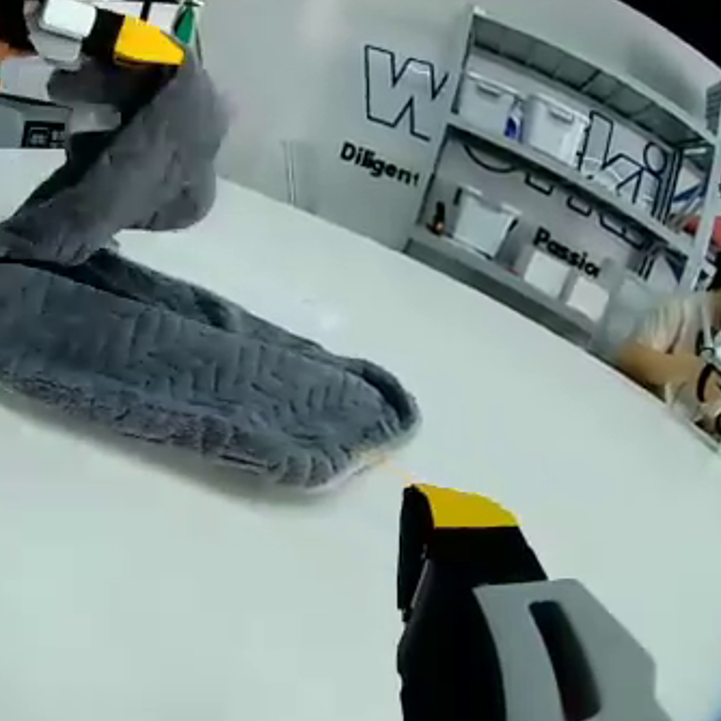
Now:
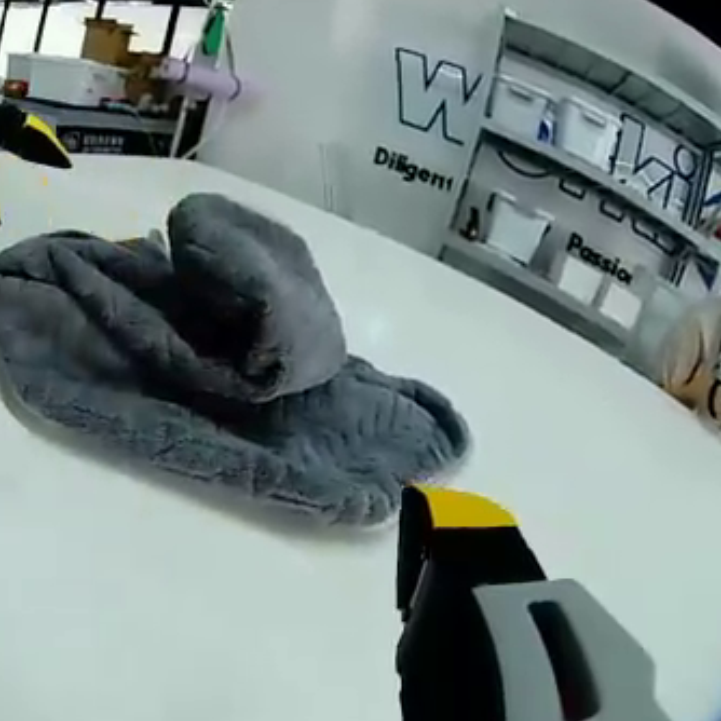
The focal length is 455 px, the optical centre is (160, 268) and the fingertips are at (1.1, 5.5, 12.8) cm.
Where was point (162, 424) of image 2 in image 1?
[119, 392]
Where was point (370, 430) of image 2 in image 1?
[319, 403]
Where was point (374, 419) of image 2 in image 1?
[324, 393]
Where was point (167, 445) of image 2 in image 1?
[122, 411]
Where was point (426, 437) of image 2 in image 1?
[374, 412]
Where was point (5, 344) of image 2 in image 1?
out of view
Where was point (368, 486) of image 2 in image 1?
[311, 450]
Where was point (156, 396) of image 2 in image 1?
[114, 365]
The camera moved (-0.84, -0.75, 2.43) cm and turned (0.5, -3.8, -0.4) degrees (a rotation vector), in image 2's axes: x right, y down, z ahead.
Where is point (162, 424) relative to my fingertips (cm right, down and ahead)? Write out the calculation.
In image 1: (119, 392)
Lens distortion: too large to triangulate
Depth by eye ~ 23.2 cm
Right of the camera ~ 0.1 cm
Down from the camera ~ 8.2 cm
Offset = (right, down, depth) - fingertips = (0.1, 8.2, 23.2) - (1.1, 5.5, 12.8) = (-1.0, 2.7, 10.4) cm
Between the fingers? no
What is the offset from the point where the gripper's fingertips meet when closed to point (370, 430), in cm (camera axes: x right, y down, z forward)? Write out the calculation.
In image 1: (319, 403)
Lens distortion: too large to triangulate
Depth by eye ~ 26.8 cm
Right of the camera ~ 14.0 cm
Down from the camera ~ 10.8 cm
Offset = (right, down, depth) - fingertips = (14.0, 10.8, 26.8) - (1.1, 5.5, 12.8) = (12.9, 5.3, 14.0) cm
Between the fingers? no
